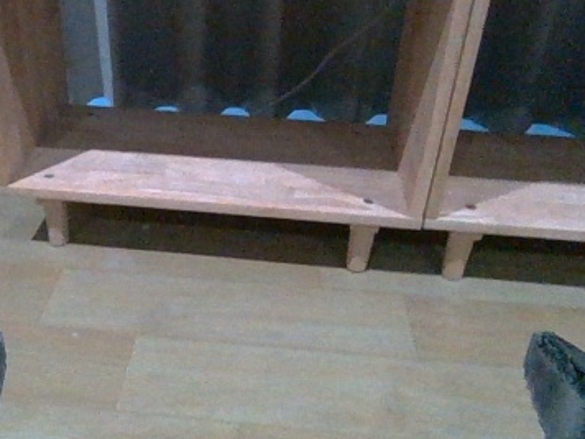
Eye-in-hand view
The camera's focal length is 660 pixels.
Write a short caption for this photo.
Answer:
Bottom of open shelving on short legs
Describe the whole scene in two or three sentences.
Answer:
Two open wooden shelf units stand side by side on short, stubby legs. Behind their open frames is a dark backdrop with pale blue patches along its lower edge, and a thin line runs diagonally across it. The floor in front is light and plank-patterned, and dark gripper tips show at the sides of the view.
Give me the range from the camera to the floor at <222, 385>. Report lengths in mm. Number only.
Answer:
779
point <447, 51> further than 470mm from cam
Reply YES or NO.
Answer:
YES
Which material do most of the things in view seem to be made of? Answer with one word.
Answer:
Wood
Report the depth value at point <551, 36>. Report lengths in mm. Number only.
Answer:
1215
